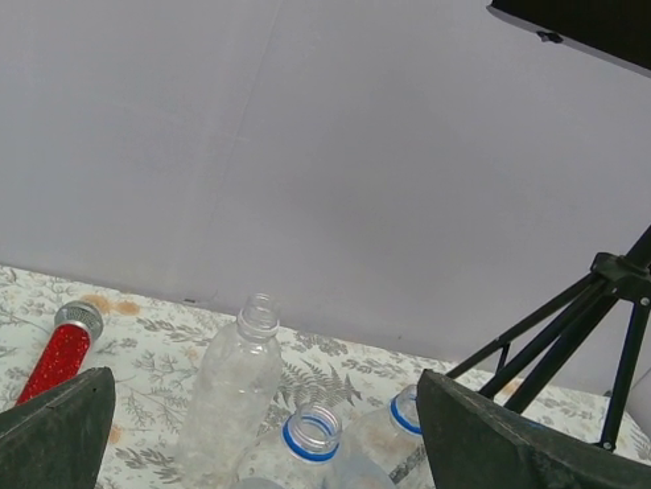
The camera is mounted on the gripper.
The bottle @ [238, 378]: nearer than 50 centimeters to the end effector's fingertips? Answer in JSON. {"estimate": true}
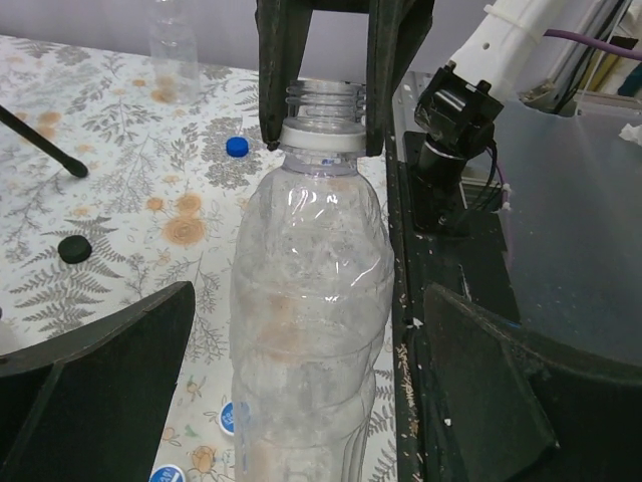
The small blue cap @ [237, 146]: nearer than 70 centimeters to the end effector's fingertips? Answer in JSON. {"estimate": true}
